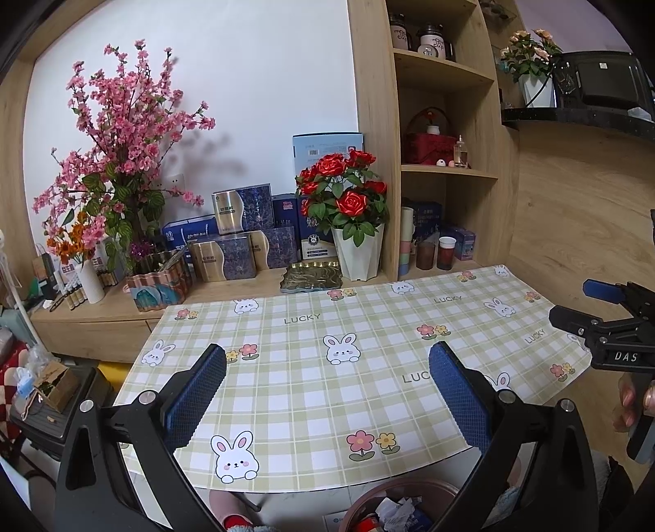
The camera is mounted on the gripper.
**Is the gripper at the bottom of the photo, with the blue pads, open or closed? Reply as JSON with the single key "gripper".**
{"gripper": "open"}

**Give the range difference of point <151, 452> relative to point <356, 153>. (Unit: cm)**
-62.1

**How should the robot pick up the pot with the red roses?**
Grip the white pot firmly by its sides and keep it upright, without squeezing the flowers.

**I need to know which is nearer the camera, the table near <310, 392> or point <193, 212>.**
table near <310, 392>

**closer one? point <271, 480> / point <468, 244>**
point <271, 480>

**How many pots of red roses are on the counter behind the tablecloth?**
Just one

